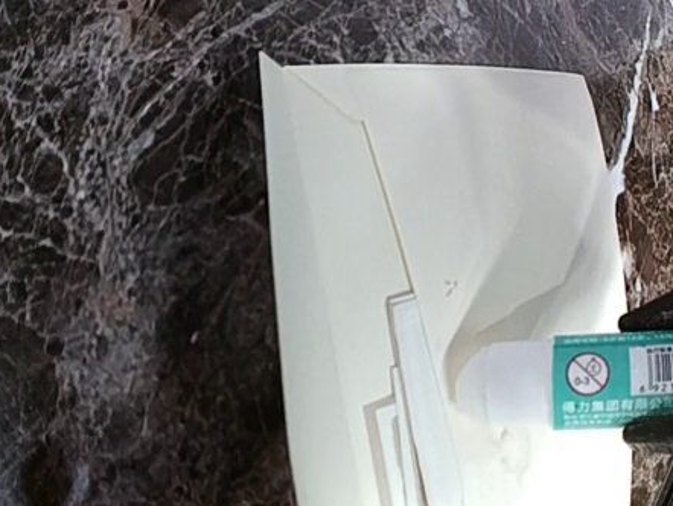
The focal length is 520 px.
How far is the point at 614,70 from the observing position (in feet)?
0.56

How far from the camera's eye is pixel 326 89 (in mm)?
116

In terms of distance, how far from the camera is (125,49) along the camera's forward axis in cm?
9.6

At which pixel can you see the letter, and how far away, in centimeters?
(419,418), 12.1 centimeters

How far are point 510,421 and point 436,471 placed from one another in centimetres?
2.3

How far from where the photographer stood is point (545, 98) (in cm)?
15.0

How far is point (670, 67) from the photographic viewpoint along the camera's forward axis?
19.6 cm

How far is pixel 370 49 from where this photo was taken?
0.401ft

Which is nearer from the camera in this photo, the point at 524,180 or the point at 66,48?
the point at 66,48

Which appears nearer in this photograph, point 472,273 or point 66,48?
point 66,48

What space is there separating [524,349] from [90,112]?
10.8 centimetres

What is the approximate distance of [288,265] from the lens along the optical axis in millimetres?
109

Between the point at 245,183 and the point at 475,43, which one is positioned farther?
the point at 475,43

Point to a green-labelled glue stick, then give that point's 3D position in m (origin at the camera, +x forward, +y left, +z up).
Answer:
(664, 372), at (0.097, -0.072, -0.025)

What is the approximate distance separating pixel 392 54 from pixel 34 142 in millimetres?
86

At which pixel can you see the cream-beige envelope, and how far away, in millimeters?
(474,204), 132 millimeters

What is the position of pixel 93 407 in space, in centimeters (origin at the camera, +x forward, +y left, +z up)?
(9.0, 4.7, -3.0)

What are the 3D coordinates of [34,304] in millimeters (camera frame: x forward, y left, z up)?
(87, 57, -9)

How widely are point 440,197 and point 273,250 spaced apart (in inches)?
1.78

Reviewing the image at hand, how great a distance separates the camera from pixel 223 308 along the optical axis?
10.3 centimetres
